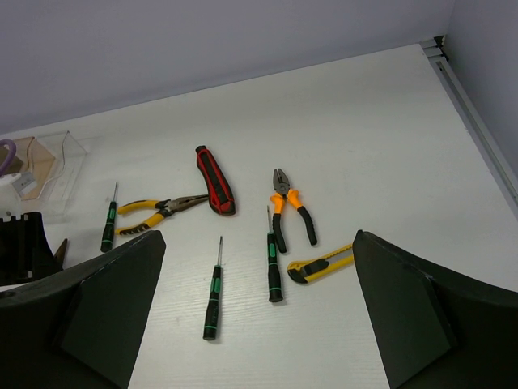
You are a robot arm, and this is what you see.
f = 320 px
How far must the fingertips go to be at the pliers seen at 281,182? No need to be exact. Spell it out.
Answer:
Three hundred fifty-two millimetres
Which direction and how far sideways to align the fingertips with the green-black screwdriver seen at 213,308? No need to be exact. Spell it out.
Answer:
Fifty-six millimetres to the left
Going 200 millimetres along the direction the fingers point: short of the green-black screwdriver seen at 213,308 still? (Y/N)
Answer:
N
